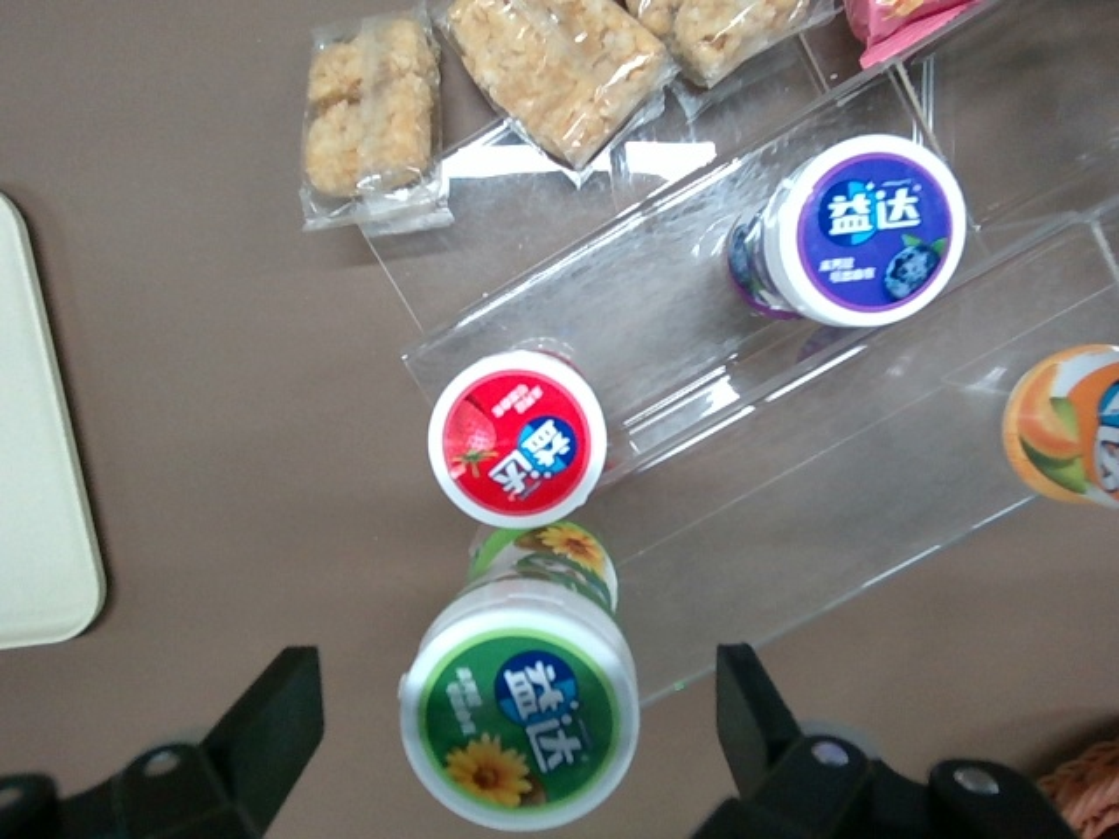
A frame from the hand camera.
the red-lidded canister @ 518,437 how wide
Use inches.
around 2.1in
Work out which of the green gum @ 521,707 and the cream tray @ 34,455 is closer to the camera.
the green gum
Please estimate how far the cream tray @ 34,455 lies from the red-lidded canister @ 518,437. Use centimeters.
around 34.2cm
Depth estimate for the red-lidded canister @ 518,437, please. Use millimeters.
around 203mm
